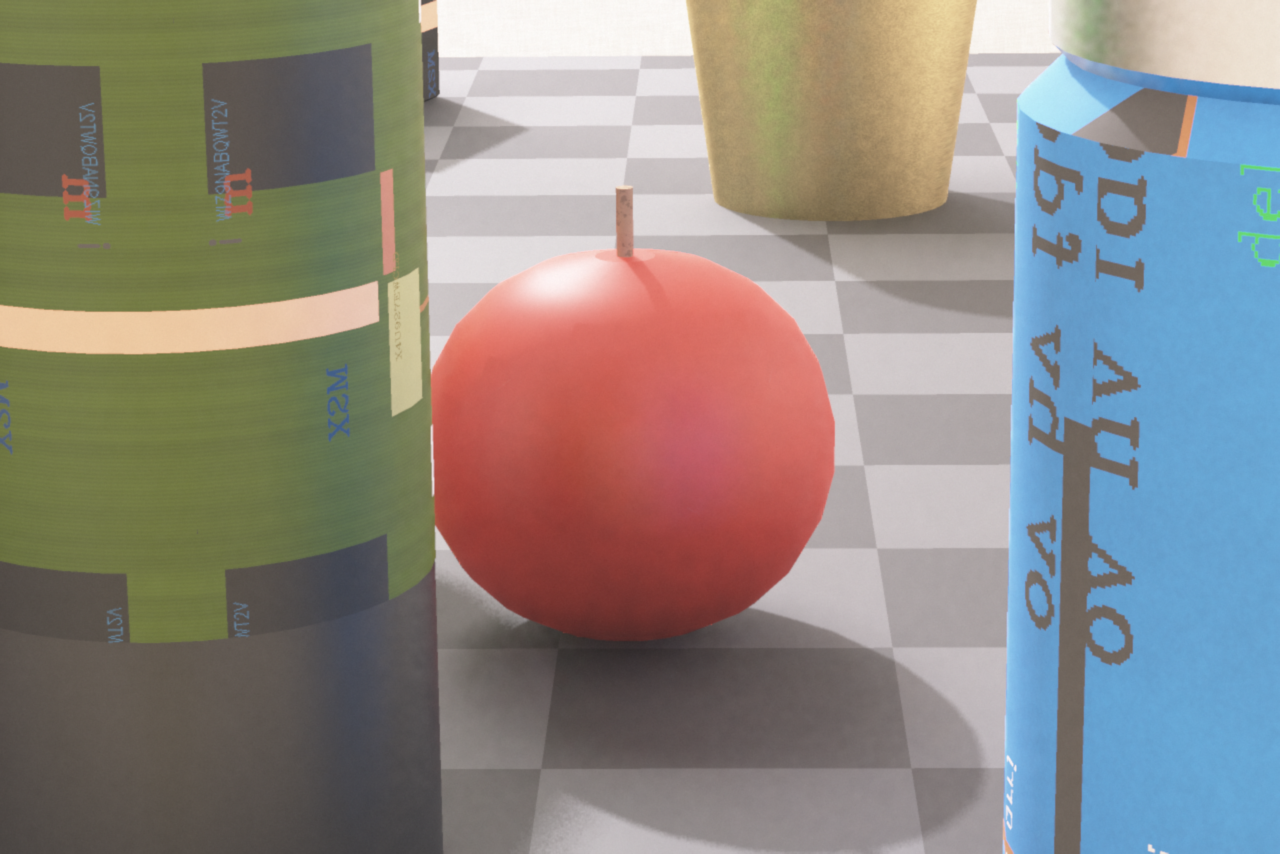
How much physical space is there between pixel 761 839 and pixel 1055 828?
7.1cm

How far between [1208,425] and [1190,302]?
0.01 meters

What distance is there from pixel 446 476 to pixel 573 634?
31 millimetres

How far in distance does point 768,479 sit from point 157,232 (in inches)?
5.32

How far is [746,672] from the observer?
0.48 metres

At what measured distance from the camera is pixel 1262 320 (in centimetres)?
32.1

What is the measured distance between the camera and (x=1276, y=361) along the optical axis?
32.1 cm

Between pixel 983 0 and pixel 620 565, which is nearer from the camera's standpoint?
pixel 620 565

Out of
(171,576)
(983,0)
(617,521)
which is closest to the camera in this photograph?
(171,576)

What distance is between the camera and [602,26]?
3294 millimetres

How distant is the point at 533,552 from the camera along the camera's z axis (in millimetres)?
470

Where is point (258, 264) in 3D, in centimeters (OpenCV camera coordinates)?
(-4.1, -1.8, 36.3)

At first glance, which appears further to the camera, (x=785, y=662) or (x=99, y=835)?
(x=785, y=662)

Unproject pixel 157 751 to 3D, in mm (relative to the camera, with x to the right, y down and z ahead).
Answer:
(-54, 36, 374)

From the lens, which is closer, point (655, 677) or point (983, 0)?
point (655, 677)

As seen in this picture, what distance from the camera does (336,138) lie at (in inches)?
14.38

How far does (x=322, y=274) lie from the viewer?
36.7 cm

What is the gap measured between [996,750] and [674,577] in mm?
53

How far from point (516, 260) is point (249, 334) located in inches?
15.23

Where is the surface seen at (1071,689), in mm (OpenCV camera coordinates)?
(45, 27, 348)

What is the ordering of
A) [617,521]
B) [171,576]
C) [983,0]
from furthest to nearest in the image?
[983,0] → [617,521] → [171,576]

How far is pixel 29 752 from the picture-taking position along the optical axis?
378mm

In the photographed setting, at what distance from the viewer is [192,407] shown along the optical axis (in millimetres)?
364
